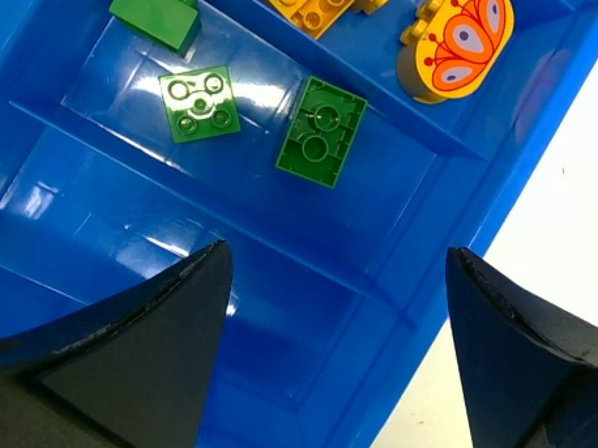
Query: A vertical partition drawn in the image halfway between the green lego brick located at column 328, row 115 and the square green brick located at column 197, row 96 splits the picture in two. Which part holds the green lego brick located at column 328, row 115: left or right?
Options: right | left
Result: right
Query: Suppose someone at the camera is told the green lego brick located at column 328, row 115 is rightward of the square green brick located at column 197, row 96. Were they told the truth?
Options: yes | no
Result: yes
